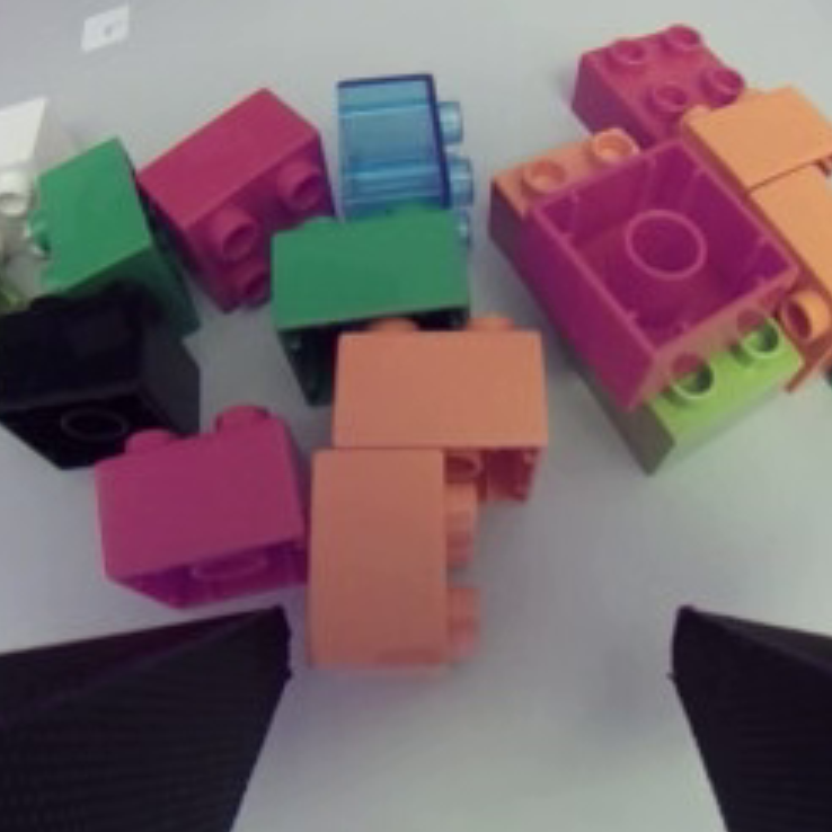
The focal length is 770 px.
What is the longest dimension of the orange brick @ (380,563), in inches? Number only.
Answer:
1.2
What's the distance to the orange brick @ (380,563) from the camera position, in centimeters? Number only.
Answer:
10.5
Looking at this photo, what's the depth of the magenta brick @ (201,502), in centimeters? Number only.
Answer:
10.7
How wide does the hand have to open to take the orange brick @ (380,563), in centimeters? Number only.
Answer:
1.9
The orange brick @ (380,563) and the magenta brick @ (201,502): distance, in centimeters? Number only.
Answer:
2.8
